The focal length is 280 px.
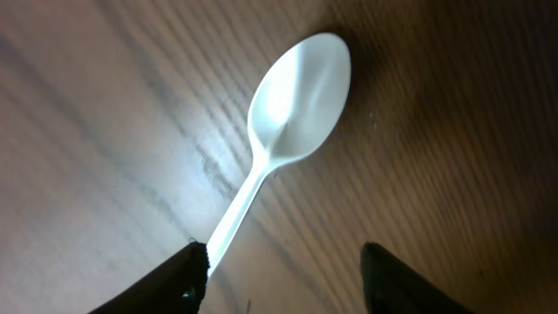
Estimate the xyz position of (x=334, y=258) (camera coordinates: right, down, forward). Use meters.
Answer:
(0.031, 0.059, 0.165)

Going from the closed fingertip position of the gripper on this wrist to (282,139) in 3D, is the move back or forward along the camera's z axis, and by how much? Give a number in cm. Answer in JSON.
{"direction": "forward", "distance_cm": 3.9}

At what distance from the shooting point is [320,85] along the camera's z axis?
120 millimetres

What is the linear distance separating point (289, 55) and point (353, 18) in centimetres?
3.1

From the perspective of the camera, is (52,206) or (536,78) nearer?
(536,78)

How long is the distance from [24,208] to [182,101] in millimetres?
132

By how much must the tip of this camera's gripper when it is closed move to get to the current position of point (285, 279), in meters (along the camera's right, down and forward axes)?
(0.004, 0.042, 0.080)

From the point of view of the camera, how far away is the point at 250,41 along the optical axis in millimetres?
125

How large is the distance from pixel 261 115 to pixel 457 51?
0.088 metres

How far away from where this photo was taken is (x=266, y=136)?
0.439 feet

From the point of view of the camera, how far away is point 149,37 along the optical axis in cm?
13.0

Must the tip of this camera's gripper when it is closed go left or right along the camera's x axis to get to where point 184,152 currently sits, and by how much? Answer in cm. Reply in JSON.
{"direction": "left", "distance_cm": 5.0}

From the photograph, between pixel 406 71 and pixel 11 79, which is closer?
pixel 406 71

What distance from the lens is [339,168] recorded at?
0.472 ft

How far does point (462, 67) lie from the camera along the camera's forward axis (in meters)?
0.121

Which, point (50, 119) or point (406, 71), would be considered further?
point (50, 119)

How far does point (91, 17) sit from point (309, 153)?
0.119 meters

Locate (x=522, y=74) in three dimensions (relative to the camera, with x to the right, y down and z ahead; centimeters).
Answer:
(10.3, -3.5, 11.9)

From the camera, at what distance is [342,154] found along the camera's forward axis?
14.1cm

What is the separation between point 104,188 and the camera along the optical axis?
0.539ft

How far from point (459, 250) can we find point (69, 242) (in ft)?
0.782

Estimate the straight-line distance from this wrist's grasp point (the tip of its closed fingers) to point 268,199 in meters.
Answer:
0.061

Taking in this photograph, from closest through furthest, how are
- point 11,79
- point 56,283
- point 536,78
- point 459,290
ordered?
point 536,78 < point 11,79 < point 459,290 < point 56,283

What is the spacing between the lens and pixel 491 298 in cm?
16.4

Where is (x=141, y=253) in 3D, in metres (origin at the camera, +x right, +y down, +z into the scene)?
(-0.089, 0.061, 0.180)

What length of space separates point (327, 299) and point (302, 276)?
0.94 inches

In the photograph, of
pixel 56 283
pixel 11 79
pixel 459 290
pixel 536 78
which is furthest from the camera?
pixel 56 283
